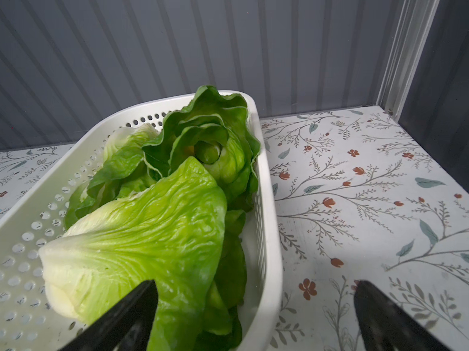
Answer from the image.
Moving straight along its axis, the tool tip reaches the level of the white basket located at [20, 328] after 35 mm.
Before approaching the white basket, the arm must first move 201 mm left and 96 mm down.
